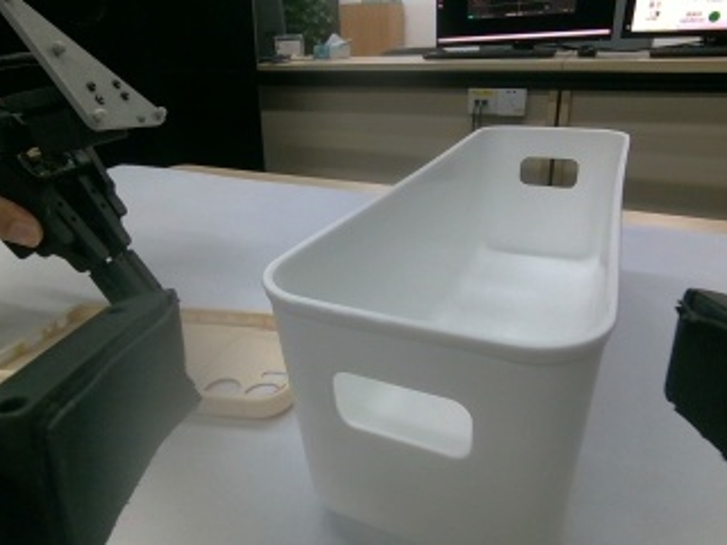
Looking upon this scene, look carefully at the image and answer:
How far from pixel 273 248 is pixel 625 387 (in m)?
0.28

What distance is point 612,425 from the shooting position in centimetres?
21.9

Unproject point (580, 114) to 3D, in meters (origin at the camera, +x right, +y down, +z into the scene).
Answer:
(0.623, -0.453, 1.389)

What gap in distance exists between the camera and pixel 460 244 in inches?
13.05

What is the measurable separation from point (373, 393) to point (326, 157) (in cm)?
165.8

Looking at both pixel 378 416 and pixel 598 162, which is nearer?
pixel 378 416

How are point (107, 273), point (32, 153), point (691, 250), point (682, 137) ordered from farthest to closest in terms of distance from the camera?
point (682, 137)
point (691, 250)
point (107, 273)
point (32, 153)

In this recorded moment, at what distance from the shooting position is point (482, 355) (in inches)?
4.49

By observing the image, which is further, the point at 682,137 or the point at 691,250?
the point at 682,137

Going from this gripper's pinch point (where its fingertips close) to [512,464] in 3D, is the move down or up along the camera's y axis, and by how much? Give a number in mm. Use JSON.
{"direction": "down", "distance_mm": 44}

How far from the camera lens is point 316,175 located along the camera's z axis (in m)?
1.87

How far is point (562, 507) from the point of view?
138mm

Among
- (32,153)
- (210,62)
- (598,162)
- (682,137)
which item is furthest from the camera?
(210,62)

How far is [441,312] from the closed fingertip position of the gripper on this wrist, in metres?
0.19

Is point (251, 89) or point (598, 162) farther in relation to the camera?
point (251, 89)

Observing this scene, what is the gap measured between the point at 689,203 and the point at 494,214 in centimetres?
129.9

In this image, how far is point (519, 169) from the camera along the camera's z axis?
0.35 m

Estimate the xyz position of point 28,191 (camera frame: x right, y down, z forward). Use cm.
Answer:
(-17.7, -4.3, 26.5)

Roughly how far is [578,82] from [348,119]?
847 mm

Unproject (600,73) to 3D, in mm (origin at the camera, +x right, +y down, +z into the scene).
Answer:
(503, -421, 1021)

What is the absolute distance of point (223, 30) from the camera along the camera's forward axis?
139.7cm

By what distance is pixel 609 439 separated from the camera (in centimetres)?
21.2

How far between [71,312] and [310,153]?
1587mm

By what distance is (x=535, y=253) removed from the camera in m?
0.37

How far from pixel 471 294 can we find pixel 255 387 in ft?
0.49

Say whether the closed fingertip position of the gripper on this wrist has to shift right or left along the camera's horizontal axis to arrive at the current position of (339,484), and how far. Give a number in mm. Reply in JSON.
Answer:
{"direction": "left", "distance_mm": 21}

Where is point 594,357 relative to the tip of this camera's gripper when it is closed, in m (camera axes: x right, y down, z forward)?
(0.040, 0.013, -0.001)
